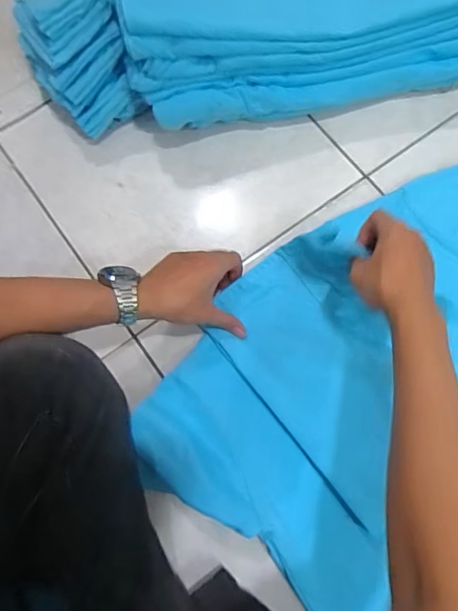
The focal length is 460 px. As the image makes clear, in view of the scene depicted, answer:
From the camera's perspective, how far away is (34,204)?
2.343ft

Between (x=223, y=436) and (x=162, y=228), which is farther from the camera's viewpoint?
(x=162, y=228)

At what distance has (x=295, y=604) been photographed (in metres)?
0.49

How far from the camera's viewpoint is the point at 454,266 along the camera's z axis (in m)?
0.58

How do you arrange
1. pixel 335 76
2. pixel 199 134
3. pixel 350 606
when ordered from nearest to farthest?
pixel 350 606, pixel 335 76, pixel 199 134

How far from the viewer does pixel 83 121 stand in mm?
701

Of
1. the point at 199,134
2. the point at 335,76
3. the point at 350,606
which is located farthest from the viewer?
the point at 199,134

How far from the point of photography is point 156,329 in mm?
625

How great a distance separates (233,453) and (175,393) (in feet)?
0.34

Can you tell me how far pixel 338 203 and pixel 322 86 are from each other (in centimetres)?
16.4

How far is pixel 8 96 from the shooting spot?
0.77 meters

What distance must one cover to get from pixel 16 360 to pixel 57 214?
0.33 m

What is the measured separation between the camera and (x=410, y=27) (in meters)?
0.60

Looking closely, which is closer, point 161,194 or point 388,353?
point 388,353

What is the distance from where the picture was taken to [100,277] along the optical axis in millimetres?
516

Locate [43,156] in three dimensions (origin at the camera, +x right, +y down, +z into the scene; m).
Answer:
(-0.260, -0.209, 0.741)

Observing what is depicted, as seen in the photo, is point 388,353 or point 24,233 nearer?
point 388,353

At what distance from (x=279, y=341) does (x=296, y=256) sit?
0.365 feet

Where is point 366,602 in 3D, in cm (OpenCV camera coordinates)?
(15.1, 32.8, 45.7)

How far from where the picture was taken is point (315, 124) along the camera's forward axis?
69.6cm

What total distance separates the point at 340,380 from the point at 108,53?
51.1cm

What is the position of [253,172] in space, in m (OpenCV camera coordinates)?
(0.042, -0.184, 0.673)

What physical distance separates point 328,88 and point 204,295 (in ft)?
1.18
